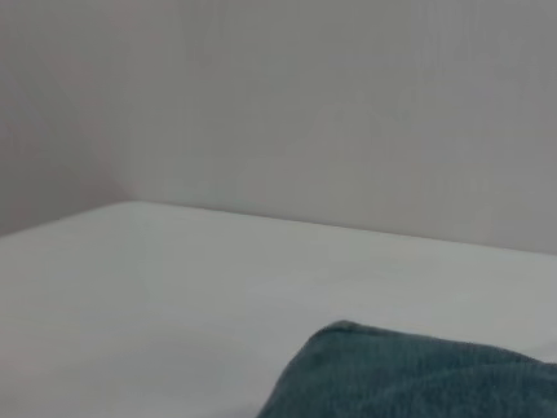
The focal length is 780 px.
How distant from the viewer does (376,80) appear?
561mm

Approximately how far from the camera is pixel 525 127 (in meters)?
0.486

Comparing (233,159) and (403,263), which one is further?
(233,159)

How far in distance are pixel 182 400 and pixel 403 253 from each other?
0.738 ft

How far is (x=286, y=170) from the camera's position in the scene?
2.164 feet

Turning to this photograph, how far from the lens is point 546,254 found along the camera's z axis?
50.3 centimetres

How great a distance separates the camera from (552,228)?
0.494 metres

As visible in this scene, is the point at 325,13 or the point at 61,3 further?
the point at 61,3

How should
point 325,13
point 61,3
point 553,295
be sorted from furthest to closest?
point 61,3
point 325,13
point 553,295

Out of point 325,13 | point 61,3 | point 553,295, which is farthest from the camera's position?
point 61,3

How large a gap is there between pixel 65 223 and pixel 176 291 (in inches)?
11.11

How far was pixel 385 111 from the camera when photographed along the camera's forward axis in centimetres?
56.3

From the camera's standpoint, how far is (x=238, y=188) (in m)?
0.711

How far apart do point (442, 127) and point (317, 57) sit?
0.397 ft

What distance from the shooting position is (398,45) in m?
0.536

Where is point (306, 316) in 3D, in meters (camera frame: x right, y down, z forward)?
(0.016, 0.062, 0.453)

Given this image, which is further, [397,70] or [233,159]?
[233,159]

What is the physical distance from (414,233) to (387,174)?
0.161 ft

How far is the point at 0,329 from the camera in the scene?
0.509 metres

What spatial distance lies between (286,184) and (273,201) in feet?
0.083

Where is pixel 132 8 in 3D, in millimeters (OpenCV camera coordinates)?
(-133, -184, 731)

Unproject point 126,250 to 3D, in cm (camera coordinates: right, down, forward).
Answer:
(-12.5, 3.4, 65.6)

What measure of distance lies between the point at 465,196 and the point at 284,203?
0.187 m
